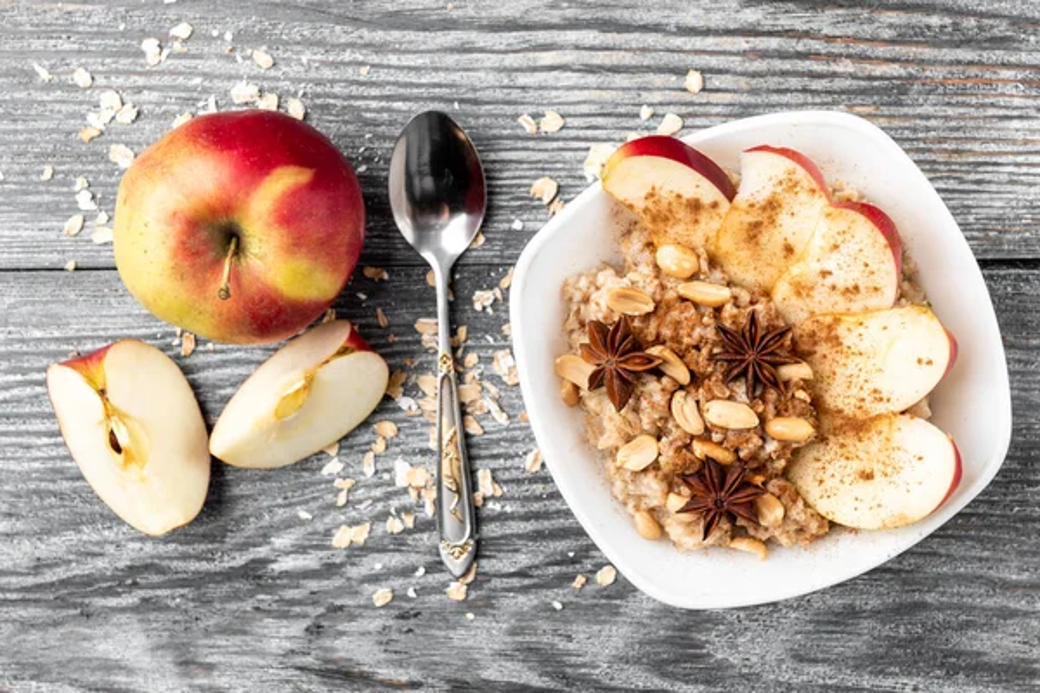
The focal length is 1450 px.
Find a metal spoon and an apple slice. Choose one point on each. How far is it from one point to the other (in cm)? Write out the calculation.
Metal spoon: at (439, 239), depth: about 46.9 cm
Apple slice: at (134, 433), depth: about 46.1 cm
Difference across the image: about 11.5 cm
Depth difference = 46.9 - 46.1 = 0.8 cm
Total distance = sqrt(difference across the image^2 + depth difference^2) = sqrt(11.5^2 + 0.8^2) = 11.5 cm
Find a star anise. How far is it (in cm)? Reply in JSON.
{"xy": [616, 359], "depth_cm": 41.9}
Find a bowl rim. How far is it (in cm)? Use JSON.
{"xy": [545, 433], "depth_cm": 42.0}
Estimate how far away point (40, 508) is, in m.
0.481
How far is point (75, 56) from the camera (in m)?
0.480
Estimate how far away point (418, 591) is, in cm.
47.6
